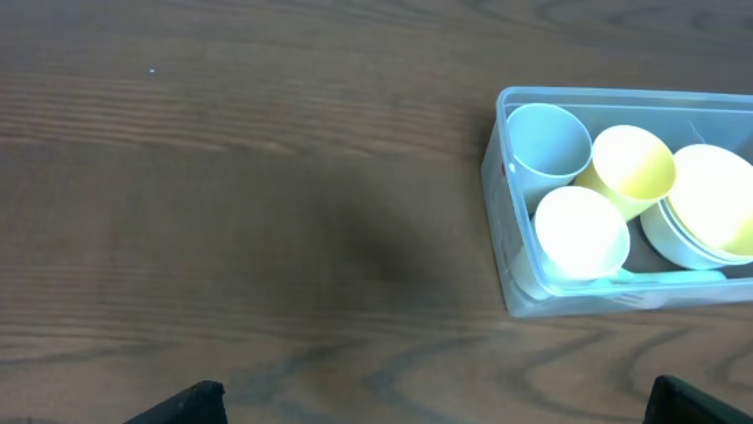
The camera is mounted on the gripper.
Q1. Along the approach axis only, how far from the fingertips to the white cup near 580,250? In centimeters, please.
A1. 21.5

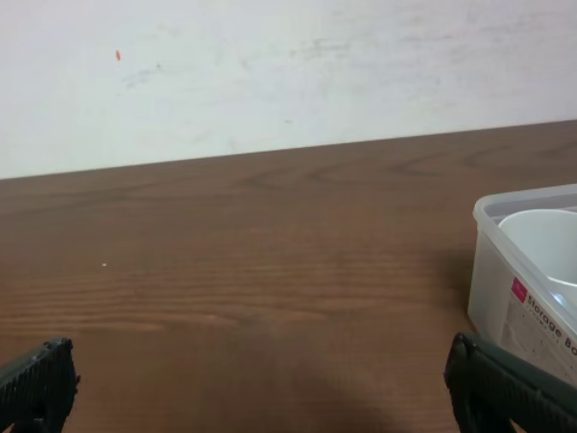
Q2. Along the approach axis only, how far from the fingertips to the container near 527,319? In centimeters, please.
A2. 9.6

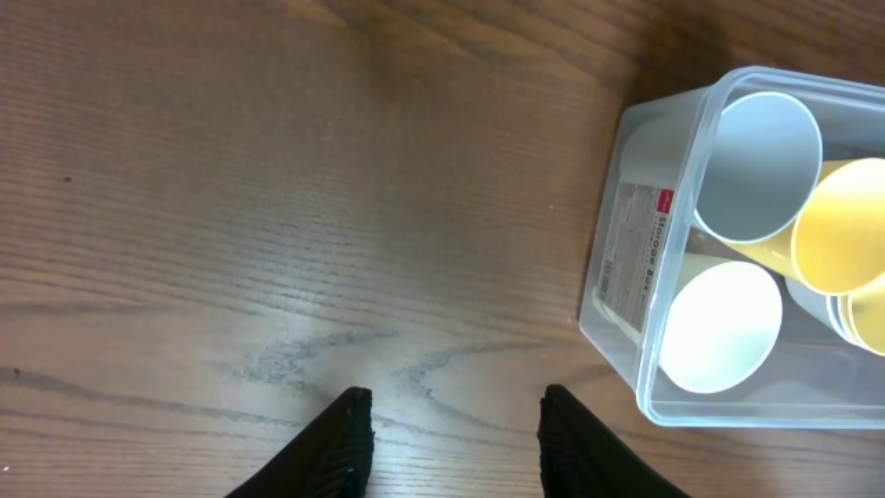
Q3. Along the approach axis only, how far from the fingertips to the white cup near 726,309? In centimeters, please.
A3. 13.4

